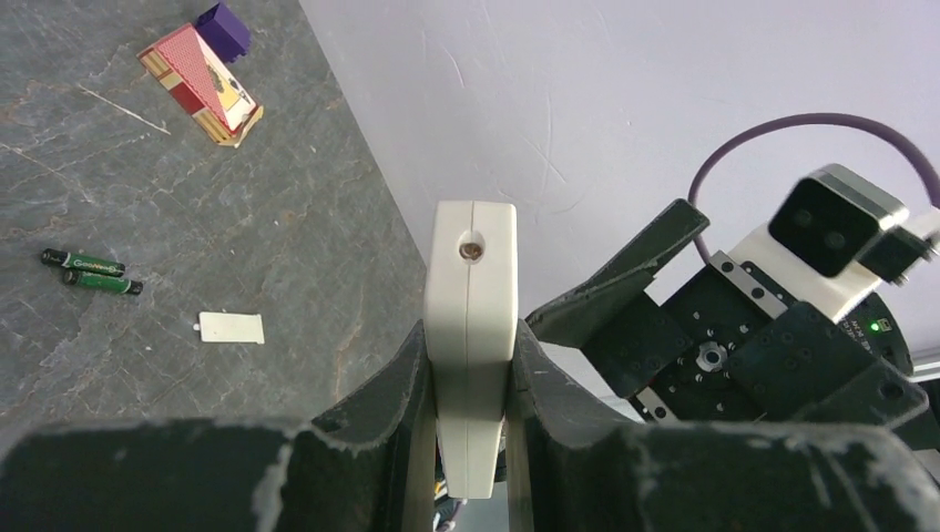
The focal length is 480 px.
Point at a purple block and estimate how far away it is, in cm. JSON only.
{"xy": [223, 27], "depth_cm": 45.9}
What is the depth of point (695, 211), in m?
0.255
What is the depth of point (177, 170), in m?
0.399
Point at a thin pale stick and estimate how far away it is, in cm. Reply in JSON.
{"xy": [122, 109], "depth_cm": 36.9}
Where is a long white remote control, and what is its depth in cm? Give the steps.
Position in the image: (473, 321)
Endpoints: (426, 347), (512, 352)
Size in the image = sqrt((512 - 426)^2 + (352 - 347)^2) = 86 px
Real size ≈ 1.9 cm
Depth = focal length * real size / size in the image = 480 * 1.9 / 86 = 10.6 cm
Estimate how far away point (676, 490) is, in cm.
3.2
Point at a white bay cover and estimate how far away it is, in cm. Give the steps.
Position in the image: (232, 328)
Endpoints: (193, 327), (262, 328)
Size in the image = sqrt((262 - 193)^2 + (328 - 327)^2) = 69 px
Real size ≈ 6.0 cm
Depth = focal length * real size / size in the image = 480 * 6.0 / 69 = 41.7 cm
